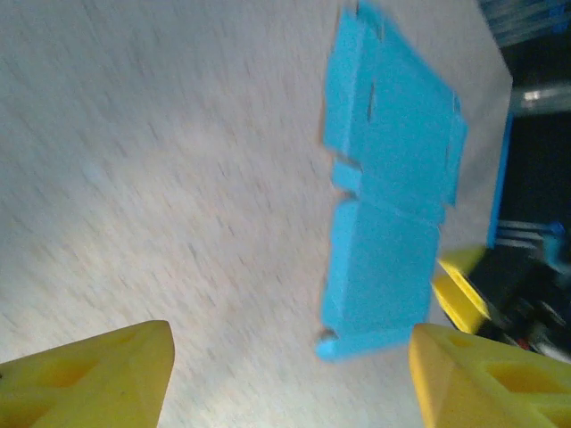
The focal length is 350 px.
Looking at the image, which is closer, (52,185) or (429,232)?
(52,185)

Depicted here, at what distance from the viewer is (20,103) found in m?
0.15

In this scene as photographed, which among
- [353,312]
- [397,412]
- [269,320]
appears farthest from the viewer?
[397,412]

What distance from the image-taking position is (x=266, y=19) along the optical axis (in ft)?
0.81

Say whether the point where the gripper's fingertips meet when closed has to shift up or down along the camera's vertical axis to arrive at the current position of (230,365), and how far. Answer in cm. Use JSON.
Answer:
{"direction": "down", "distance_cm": 7.4}

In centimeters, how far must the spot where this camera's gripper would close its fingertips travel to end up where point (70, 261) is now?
13.5

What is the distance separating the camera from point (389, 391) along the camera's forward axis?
412 millimetres

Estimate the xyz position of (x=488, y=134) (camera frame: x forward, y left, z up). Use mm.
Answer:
(592, -349, 136)

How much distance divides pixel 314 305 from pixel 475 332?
15.5 cm

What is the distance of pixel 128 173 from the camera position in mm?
189

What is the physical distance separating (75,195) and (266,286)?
14.4 centimetres

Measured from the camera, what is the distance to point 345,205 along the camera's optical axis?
1.066 feet

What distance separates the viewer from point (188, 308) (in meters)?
0.22

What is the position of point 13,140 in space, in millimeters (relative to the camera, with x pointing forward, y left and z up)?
(153, 121, 33)

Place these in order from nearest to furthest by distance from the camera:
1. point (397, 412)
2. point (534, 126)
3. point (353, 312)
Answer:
1. point (353, 312)
2. point (397, 412)
3. point (534, 126)

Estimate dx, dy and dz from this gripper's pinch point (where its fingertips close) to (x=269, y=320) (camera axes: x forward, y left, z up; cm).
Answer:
(17.6, 1.3, -4.9)

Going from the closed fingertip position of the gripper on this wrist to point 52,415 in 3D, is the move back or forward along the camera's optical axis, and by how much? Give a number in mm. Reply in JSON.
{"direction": "back", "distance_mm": 40}

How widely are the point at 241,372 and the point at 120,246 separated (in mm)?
131

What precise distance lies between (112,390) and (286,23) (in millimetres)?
265

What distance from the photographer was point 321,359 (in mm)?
318

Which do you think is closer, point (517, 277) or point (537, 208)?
point (517, 277)

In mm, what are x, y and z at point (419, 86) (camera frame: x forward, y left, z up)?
(409, -159, 151)

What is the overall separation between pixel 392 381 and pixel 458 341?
39.1cm

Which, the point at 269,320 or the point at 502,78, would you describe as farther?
the point at 502,78

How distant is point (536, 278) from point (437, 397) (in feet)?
0.88

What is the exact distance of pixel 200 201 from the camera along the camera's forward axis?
0.722ft

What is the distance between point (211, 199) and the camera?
22.5 centimetres
